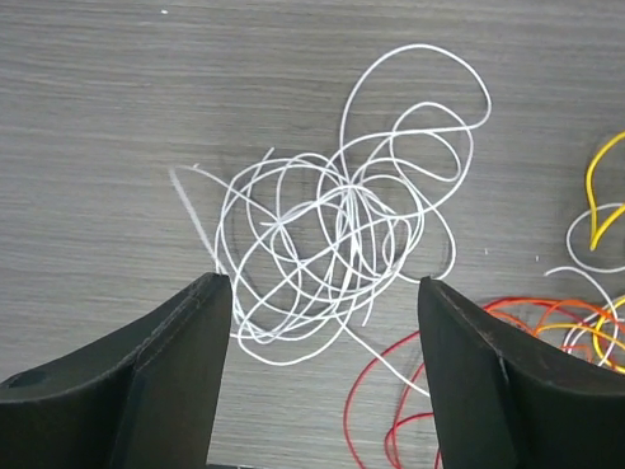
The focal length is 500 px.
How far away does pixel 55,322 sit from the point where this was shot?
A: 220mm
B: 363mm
B
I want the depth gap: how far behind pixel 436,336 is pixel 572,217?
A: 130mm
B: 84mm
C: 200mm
C
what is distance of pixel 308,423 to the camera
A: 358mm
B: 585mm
A
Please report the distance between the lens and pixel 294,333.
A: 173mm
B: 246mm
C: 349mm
C
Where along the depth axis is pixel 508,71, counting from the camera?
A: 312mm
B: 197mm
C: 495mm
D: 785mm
A
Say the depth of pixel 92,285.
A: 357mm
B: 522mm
A
